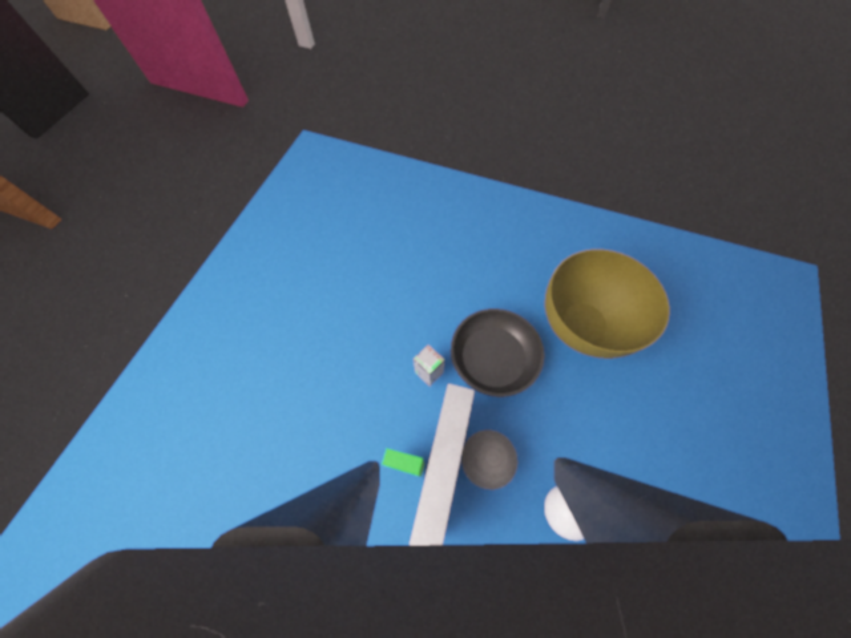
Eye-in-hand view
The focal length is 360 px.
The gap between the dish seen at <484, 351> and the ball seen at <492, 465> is 1.7 inches.
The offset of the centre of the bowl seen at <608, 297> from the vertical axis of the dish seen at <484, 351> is 5.9 inches.
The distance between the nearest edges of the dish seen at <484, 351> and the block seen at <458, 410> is 1.1 inches.
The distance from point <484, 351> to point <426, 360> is 4.3 inches.
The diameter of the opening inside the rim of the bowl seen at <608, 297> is 5.8 inches.
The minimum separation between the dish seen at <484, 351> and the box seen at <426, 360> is 0.5 inches.
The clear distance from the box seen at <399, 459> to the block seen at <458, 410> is 0.3 inches.
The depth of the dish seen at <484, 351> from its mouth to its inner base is 1.0 inches.
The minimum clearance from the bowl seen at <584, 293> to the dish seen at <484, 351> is 0.8 inches.
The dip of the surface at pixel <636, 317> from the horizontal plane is 56 deg.
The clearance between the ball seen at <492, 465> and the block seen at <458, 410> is 0.2 inches.
